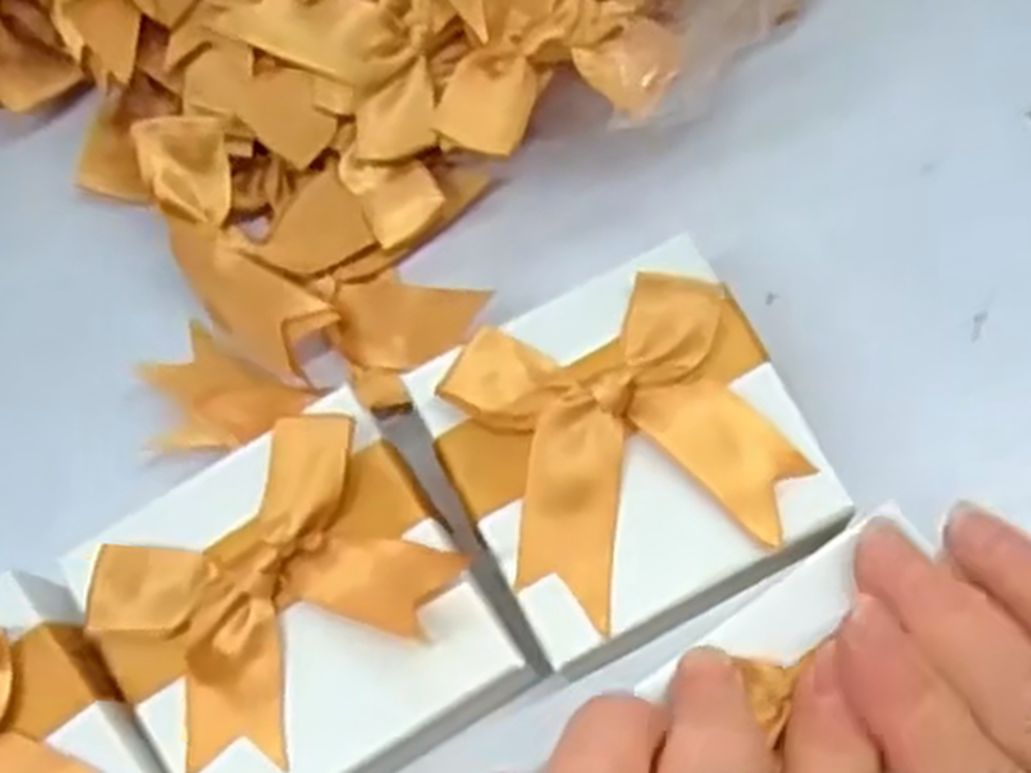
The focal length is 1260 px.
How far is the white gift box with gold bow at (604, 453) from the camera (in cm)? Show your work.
Edges: (546, 302), (705, 595)
Actual size ~ 7.0 cm
Apparent size = sqrt((705 - 546)**2 + (595 - 302)**2) = 333 px
Distance = focal length * actual size / apparent size = 1260 * 7.0 / 333 = 26.5 cm
